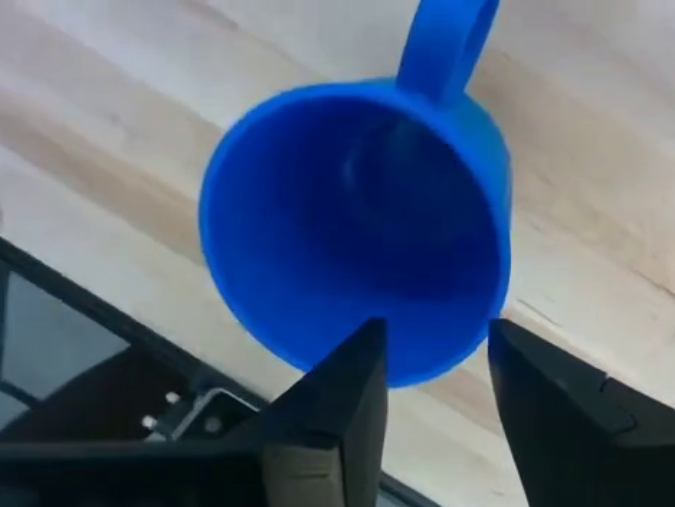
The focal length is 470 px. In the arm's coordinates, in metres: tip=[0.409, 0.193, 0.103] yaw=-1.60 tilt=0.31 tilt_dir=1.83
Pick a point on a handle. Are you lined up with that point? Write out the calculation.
Handle: at (444, 45)
Spot straight below the gripper: (501, 200)
Error right in the picture ≈ -0.011 m
Error up in the picture ≈ 0.063 m
Picture right, in the arm's axes = (cos(yaw), sin(yaw)) = (cos(-1.60), sin(-1.60)) = (-0.029, -1.000)
Picture up, in the arm's axes = (-sin(yaw), cos(yaw)) = (1.000, -0.029)
Move = error right · picture right + error up · picture up = -0.011 · (-0.029, -1.000) + 0.063 · (1.000, -0.029) = (0.063, 0.009) m
Target = tip + move = (0.409, 0.193) + (0.063, 0.009) = (0.472, 0.202) m
Length of the move = √(0.063² + 0.009²) = 0.064 m
Lined up (within 0.02 m)? 0.064 ≥ 0.02, so no
